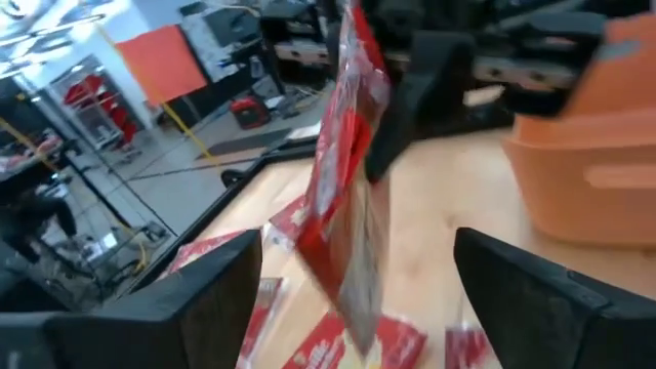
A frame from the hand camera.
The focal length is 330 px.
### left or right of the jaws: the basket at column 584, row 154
right

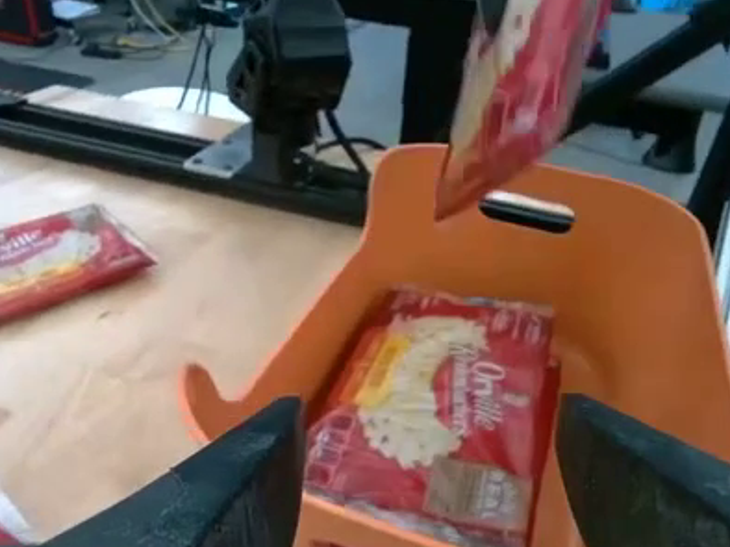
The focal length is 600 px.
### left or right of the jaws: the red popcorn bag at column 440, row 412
right

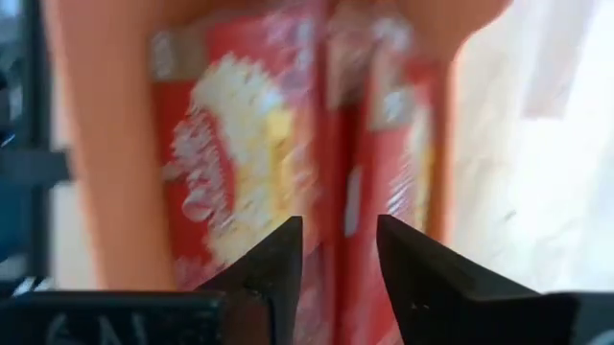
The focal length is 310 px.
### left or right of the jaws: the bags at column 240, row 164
left

